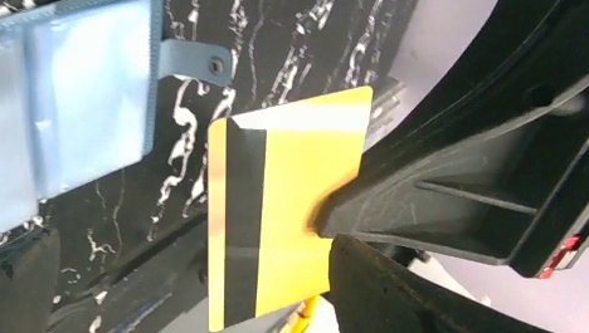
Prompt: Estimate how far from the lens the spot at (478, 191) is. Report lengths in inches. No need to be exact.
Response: 8

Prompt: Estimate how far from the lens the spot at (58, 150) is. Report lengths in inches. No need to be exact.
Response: 10

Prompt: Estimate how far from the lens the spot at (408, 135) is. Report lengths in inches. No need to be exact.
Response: 8

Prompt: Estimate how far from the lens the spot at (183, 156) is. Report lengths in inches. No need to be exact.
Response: 15

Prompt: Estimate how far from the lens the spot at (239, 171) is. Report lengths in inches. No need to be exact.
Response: 6

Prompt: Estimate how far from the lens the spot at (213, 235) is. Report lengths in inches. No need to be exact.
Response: 6

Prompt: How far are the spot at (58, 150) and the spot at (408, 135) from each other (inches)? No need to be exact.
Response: 6

